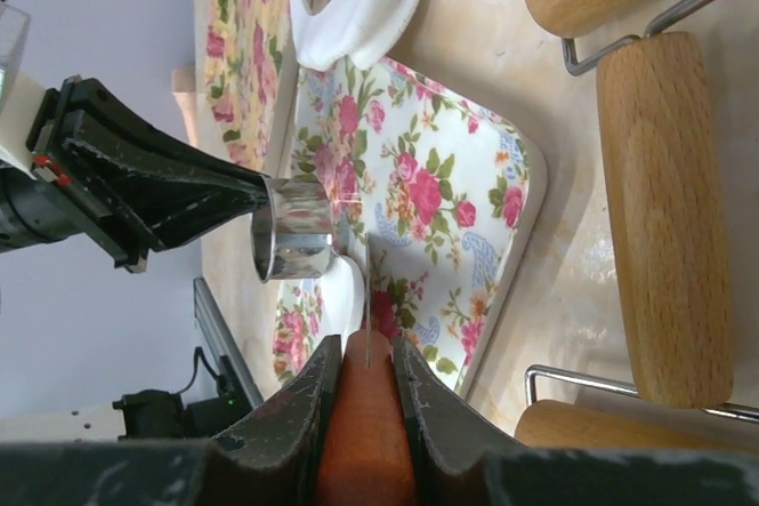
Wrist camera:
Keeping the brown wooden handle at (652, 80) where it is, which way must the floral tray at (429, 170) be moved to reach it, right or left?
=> right
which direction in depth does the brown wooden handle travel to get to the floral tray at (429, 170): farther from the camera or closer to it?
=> farther
